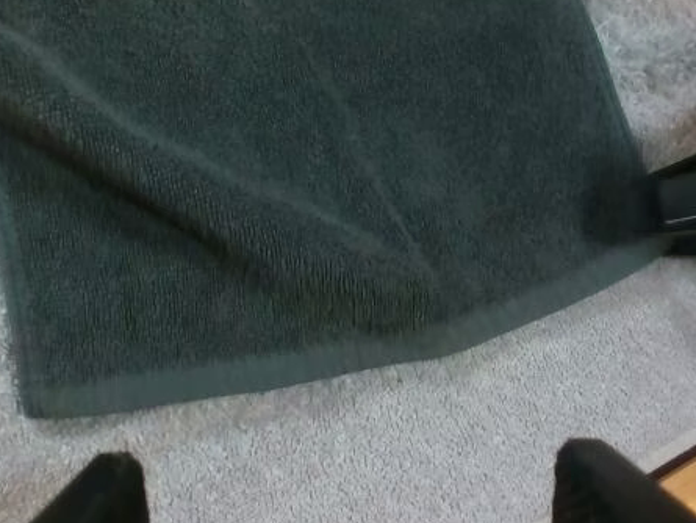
- how far away is point (246, 257) from the camera in this shot
Tell me briefly.
- Depth: 34.7 cm.
- how far away is point (93, 160) from the camera in this shot
Tell me briefly.
- Depth: 33.2 cm.
- how far away is point (391, 304) from the camera in this shot
Tell me briefly.
- Depth: 37.1 cm.
- how far away is point (319, 227) from the camera in this shot
Tell me briefly.
- Depth: 36.1 cm.
- how far away is point (576, 110) from the camera in this shot
Tell me briefly.
- Depth: 42.5 cm.
- how far away is point (593, 478) from the camera in this shot
Tell me briefly.
- Depth: 9.6 cm.
- depth from camera for point (163, 60)
Tell me briefly.
- Point (163, 60) sits about 35.2 cm away.
